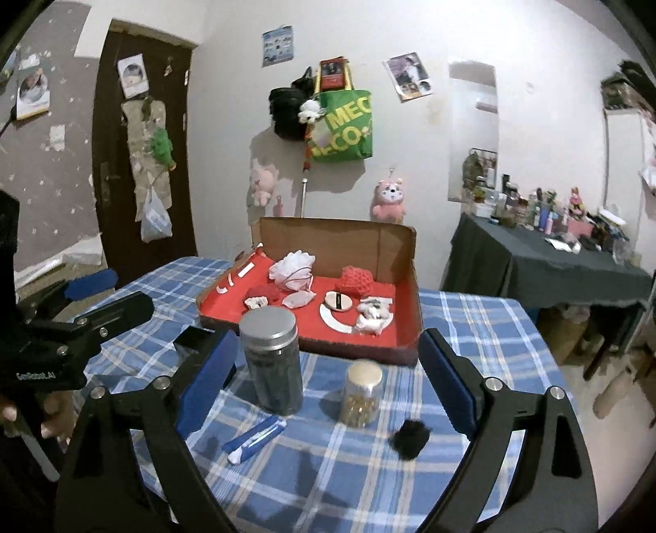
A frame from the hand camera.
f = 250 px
Depth reading at the surface at (472,277)?
A) 101.3 cm
B) 48.6 cm
A
Depth reading at the surface at (522,166)?
A) 107.1 cm
B) 204.8 cm
A
Depth reading at the surface at (355,441)?
A) 12.1 cm
B) 22.5 cm
B
Depth reading at the surface at (374,72)?
A) 199.2 cm
B) 110.6 cm
B
Depth reading at the surface at (373,294)?
A) 88.7 cm
B) 52.2 cm
B
Depth reading at the surface at (507,360)?
A) 129.4 cm
B) 30.8 cm
C) 49.7 cm
D) 80.2 cm
B
Camera distance of the surface at (321,196)?
A) 146.1 cm
B) 101.0 cm
A
